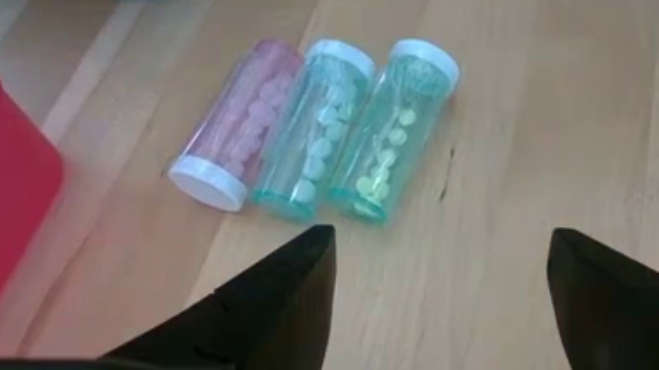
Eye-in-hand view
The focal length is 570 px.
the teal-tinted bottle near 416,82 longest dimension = 2.6 inches
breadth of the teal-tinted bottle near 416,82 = 1.0 inches
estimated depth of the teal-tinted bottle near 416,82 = 7.9 inches
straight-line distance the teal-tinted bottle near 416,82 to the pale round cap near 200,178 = 3.2 inches
